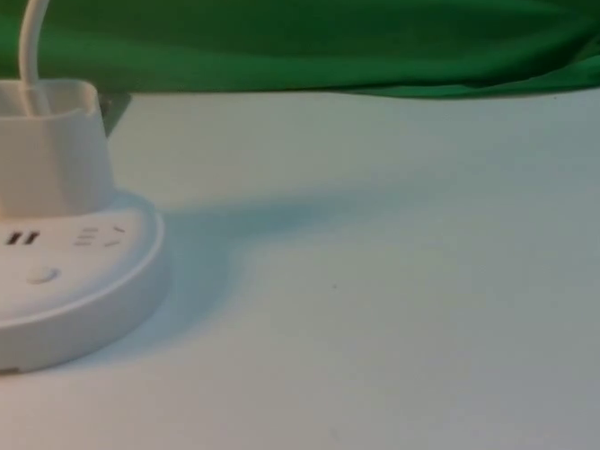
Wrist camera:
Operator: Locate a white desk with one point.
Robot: x=454, y=279
